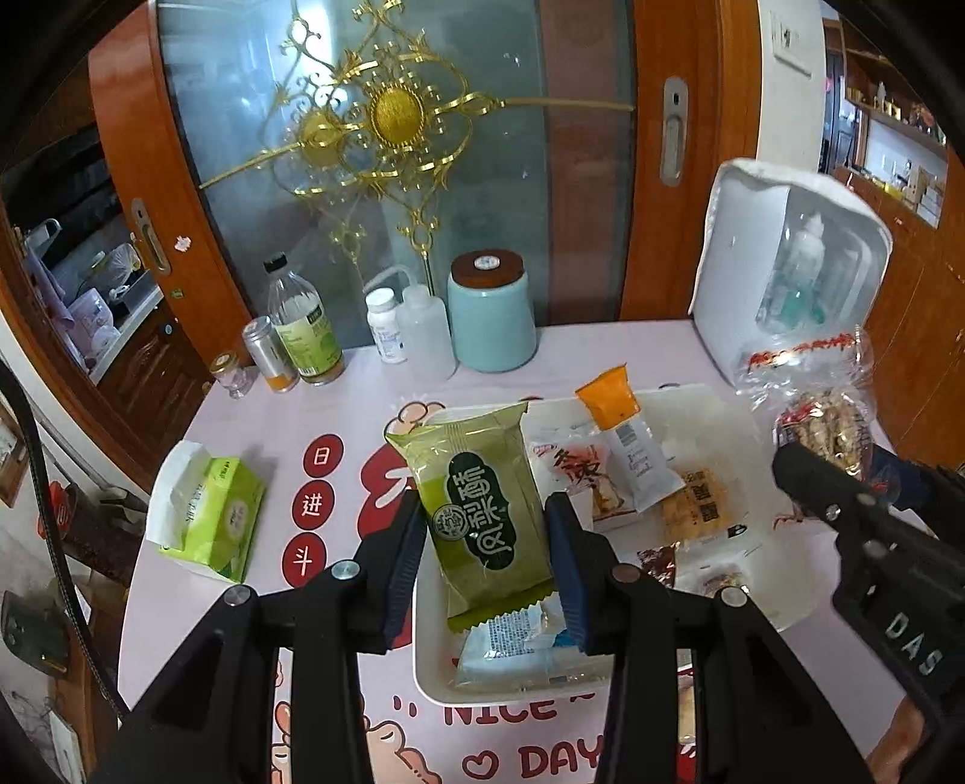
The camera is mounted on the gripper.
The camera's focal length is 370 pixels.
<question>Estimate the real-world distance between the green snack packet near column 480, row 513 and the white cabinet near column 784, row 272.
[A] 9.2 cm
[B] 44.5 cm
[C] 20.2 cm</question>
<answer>B</answer>
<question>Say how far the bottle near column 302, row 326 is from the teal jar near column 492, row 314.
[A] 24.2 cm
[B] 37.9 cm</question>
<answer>A</answer>
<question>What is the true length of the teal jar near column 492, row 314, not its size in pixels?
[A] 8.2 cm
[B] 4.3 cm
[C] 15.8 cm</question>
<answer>C</answer>
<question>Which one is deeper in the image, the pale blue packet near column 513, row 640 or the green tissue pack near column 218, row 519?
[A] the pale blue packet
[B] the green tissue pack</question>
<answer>B</answer>
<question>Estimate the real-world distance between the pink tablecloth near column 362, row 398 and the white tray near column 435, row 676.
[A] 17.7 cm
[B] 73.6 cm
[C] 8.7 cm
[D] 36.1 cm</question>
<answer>D</answer>
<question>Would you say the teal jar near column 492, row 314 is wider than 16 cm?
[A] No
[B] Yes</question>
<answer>A</answer>
